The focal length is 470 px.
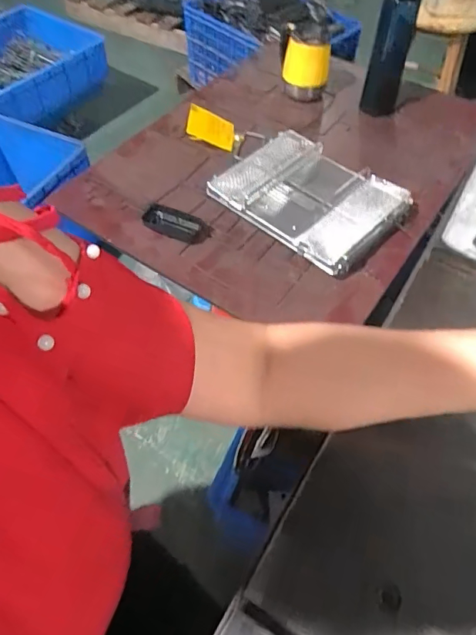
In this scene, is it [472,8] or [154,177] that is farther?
[472,8]

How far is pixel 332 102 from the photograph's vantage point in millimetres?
1125

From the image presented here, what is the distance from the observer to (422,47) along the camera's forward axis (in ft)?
5.125

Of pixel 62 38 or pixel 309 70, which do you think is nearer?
pixel 309 70

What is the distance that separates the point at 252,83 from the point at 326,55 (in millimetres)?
242

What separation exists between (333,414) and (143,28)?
2757mm

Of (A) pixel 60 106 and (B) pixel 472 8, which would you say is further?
(A) pixel 60 106

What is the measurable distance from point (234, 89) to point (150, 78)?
136.7 centimetres

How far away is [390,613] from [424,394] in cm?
14.4

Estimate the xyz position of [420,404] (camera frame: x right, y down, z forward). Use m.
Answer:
(0.130, 0.062, 0.334)

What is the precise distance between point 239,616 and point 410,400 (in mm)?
184

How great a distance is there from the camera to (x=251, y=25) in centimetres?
180.9

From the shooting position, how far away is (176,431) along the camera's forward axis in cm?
127.8

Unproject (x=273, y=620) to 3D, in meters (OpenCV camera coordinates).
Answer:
(0.023, 0.195, 0.302)

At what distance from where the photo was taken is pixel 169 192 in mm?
939

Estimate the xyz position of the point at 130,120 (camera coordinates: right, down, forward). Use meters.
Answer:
(-0.513, -0.939, 2.237)

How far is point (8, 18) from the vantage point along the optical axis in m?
1.993

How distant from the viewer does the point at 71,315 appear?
0.253 meters

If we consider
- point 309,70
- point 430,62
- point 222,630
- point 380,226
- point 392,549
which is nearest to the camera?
point 222,630

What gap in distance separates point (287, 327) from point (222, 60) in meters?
1.836

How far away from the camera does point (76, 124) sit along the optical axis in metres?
2.039

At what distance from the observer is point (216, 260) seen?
82.7 cm

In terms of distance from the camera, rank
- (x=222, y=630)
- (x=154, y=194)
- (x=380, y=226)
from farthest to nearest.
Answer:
(x=154, y=194) > (x=380, y=226) > (x=222, y=630)
